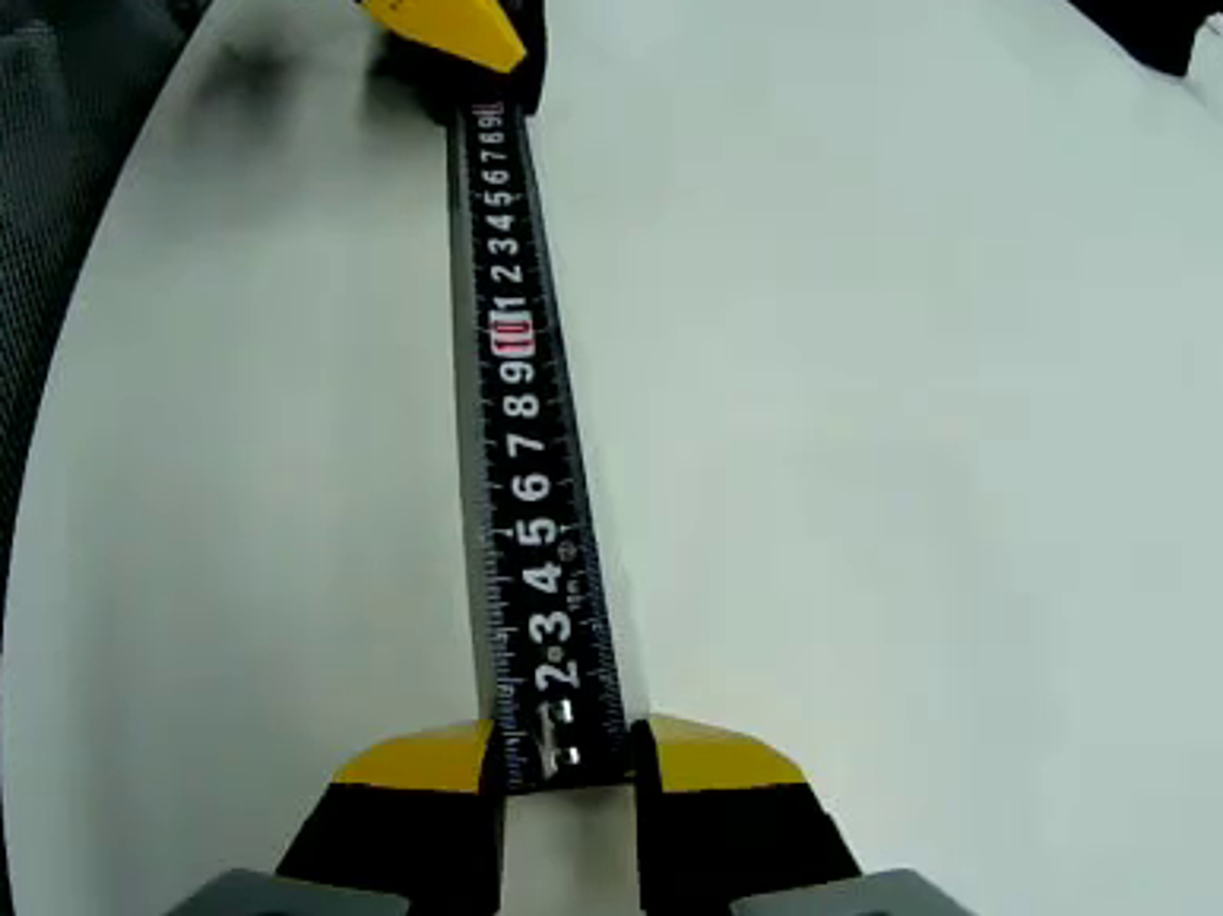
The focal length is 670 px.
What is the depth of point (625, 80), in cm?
23.0
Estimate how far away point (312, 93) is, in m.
0.237
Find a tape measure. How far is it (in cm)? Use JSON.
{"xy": [540, 603], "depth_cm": 12.5}
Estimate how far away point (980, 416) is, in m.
0.157
